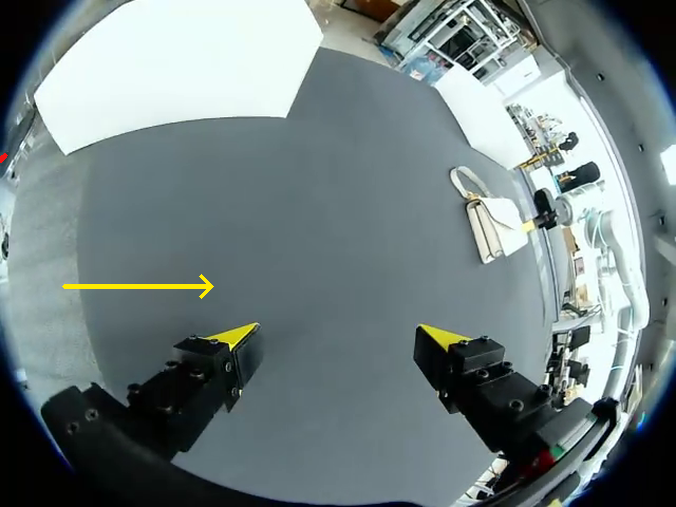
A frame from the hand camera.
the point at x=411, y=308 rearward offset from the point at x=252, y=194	5.9 centimetres
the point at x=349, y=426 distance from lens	21.6 centimetres
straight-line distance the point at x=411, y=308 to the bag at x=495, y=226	28.2 centimetres
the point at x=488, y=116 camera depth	47.3 centimetres
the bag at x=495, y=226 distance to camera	38.7 centimetres
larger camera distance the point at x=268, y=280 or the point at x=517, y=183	the point at x=517, y=183
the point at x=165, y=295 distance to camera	17.2 centimetres
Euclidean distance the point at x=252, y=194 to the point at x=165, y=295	14.7 centimetres
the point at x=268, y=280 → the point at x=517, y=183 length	112.3 centimetres
